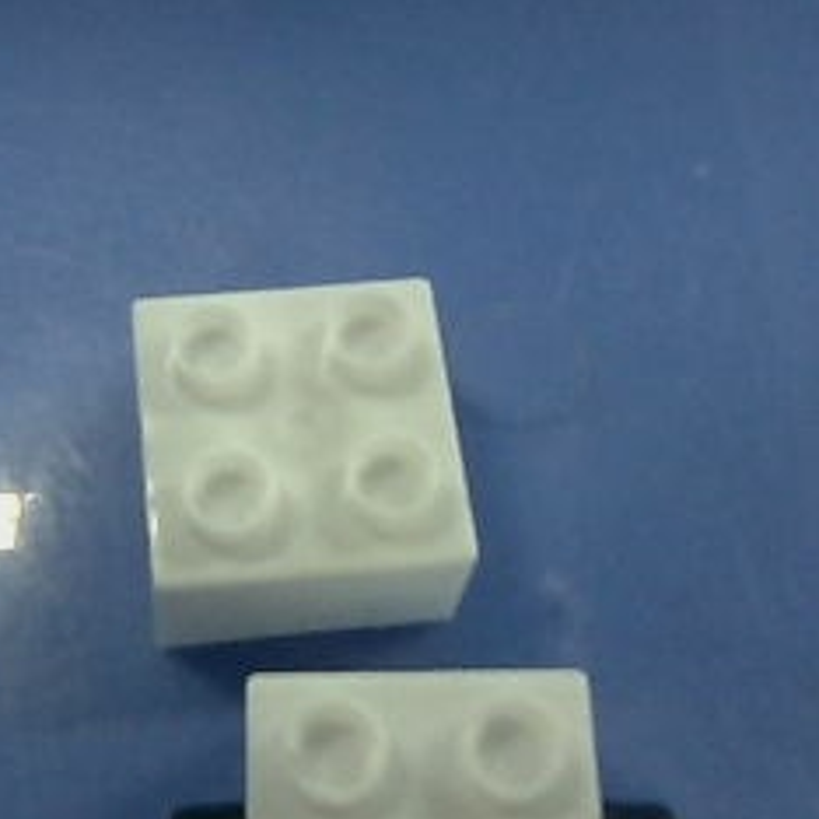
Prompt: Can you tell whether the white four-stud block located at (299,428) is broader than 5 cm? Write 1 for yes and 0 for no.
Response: 0

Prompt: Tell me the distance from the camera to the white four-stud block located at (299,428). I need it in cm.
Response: 16.3

